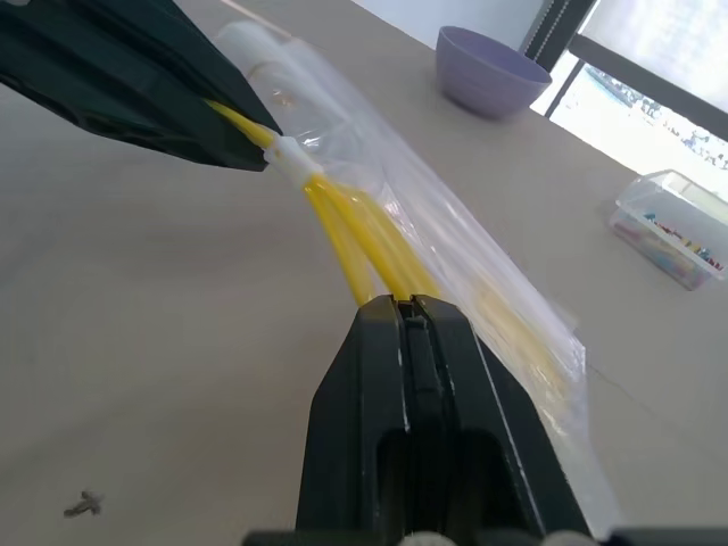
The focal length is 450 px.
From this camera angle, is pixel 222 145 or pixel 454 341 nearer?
pixel 454 341

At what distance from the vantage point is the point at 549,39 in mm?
762

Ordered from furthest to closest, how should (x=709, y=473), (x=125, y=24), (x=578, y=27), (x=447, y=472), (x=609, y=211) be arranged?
1. (x=578, y=27)
2. (x=609, y=211)
3. (x=709, y=473)
4. (x=125, y=24)
5. (x=447, y=472)

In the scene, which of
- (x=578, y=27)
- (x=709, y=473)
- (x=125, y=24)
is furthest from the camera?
(x=578, y=27)

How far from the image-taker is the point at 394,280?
0.100m

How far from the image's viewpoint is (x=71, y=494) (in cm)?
12.4

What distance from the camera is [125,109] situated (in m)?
0.100

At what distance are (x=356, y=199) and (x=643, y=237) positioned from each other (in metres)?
0.358

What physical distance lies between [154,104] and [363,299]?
0.064m

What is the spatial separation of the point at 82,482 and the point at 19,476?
0.016 meters

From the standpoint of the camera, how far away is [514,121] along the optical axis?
514 millimetres

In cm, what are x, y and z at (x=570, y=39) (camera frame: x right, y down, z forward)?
(36.5, -40.8, 76.4)

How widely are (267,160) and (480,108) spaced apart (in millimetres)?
416

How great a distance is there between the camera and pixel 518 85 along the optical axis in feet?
1.432

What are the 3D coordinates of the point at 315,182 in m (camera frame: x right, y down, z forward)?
(-0.010, -0.022, 0.107)

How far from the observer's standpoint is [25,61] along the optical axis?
0.299 feet

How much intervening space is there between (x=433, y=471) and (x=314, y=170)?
7.3 centimetres

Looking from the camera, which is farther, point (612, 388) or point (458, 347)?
point (612, 388)

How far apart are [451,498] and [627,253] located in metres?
0.371

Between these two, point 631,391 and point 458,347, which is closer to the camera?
point 458,347

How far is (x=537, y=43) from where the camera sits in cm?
77.2

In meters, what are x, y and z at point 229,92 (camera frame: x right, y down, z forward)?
(-0.031, -0.044, 0.108)

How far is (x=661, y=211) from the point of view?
39.8cm
